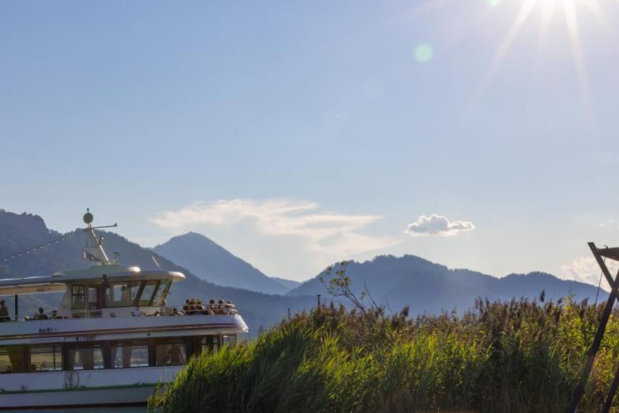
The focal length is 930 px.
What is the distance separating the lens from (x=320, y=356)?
15551 mm

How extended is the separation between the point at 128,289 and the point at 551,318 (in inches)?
791

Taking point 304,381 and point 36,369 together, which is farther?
point 36,369

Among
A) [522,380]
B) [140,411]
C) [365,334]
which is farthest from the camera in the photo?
[140,411]

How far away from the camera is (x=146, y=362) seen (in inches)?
1295

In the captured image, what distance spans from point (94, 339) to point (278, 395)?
62.1ft

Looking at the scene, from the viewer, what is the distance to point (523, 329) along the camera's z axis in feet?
50.4

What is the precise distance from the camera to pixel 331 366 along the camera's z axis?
1512cm

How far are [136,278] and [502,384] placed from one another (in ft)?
69.2

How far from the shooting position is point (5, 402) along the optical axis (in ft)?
108

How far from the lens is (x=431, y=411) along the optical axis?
1463 centimetres

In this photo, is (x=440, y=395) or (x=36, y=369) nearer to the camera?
(x=440, y=395)

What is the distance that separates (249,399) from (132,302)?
1885 centimetres

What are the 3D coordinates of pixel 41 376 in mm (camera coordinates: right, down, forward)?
(-9639, 6145, 32734)

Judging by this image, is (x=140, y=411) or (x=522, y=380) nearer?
(x=522, y=380)

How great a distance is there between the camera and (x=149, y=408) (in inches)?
703

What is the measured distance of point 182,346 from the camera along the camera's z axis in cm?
3252

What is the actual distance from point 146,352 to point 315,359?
61.0ft

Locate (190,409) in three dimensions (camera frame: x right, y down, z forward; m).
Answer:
(-2.06, 3.51, 15.94)

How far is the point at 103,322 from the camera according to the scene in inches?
1280

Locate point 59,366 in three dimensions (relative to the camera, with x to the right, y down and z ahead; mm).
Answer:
(-9036, 5808, 32972)

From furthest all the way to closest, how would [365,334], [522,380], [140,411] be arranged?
[140,411], [365,334], [522,380]

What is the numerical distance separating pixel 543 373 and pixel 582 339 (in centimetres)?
140
